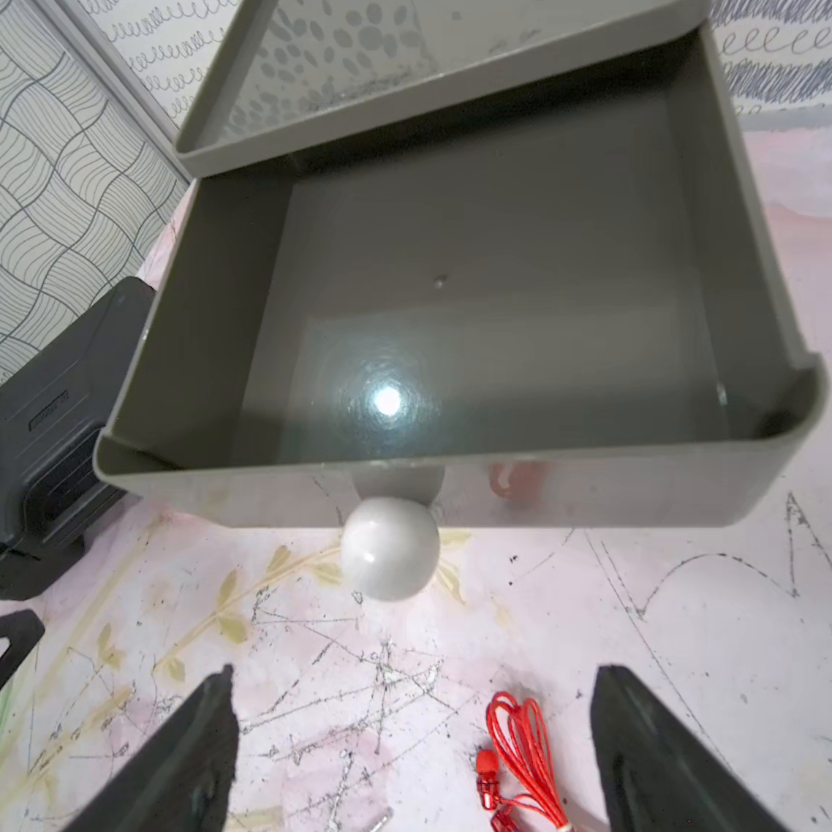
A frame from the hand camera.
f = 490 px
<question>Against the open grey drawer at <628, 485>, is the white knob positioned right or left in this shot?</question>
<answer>left</answer>
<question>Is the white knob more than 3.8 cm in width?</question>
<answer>no</answer>
